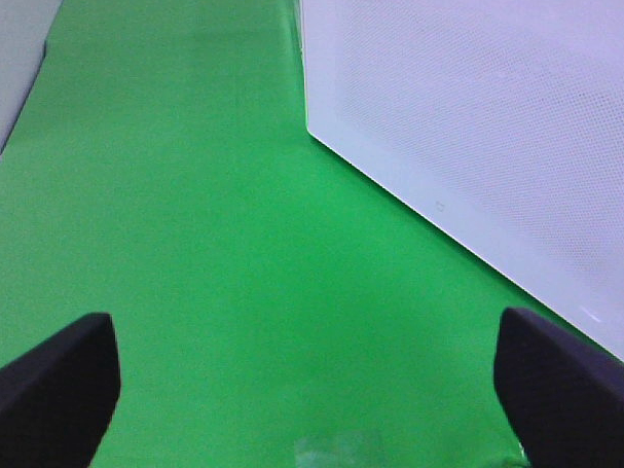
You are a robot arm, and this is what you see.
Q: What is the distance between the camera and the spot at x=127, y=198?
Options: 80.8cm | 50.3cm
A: 50.3cm
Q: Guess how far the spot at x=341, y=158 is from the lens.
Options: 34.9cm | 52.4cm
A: 52.4cm
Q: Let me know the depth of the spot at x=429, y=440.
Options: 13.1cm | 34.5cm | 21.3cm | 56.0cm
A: 34.5cm
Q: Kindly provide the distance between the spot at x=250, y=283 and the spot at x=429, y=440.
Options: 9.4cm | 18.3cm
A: 18.3cm
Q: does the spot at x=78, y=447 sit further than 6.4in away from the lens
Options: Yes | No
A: No
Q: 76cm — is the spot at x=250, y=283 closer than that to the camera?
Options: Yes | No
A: Yes
